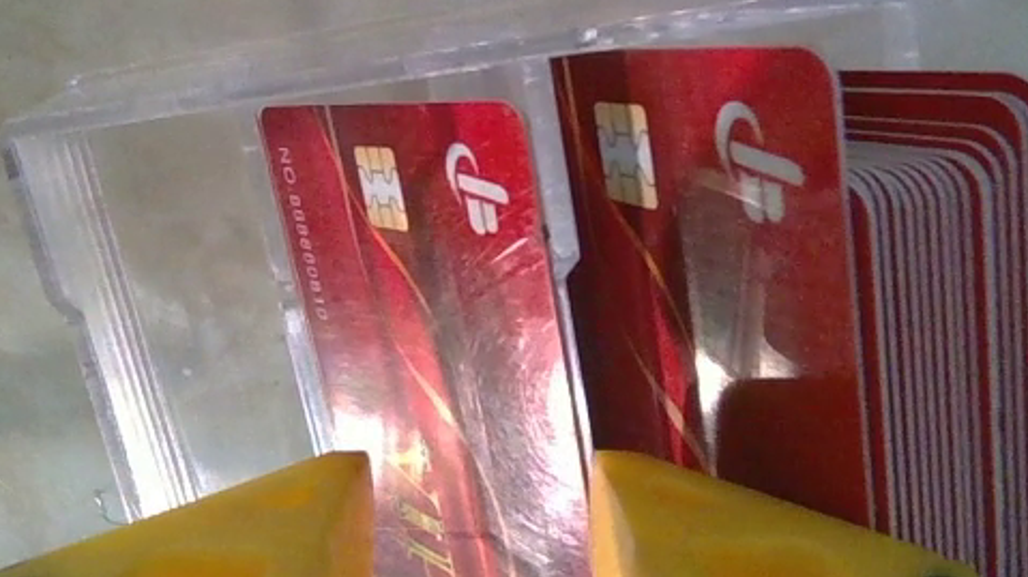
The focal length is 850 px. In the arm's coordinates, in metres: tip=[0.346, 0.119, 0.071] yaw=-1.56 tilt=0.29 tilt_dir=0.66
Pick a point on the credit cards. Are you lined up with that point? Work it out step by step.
Credit cards: at (434, 316)
Going straight down, the gripper lands at: (492, 459)
Gap right in the image ≈ -0.008 m
Gap up in the image ≈ 0.015 m
Image right, in the arm's axes = (cos(yaw), sin(yaw)) = (cos(-1.56), sin(-1.56)) = (0.011, -1.000)
Image up, in the arm's axes = (-sin(yaw), cos(yaw)) = (1.000, 0.011)
Move = gap right × image right + gap up × image up = -0.008 × (0.011, -1.000) + 0.015 × (1.000, 0.011) = (0.015, 0.008) m
Goal = tip + move = (0.346, 0.119) + (0.015, 0.008) = (0.361, 0.127) m
Distance to move = √(0.015² + 0.008²) = 0.017 m
Lined up (within 0.02 m)? 0.017 < 0.02, so yes
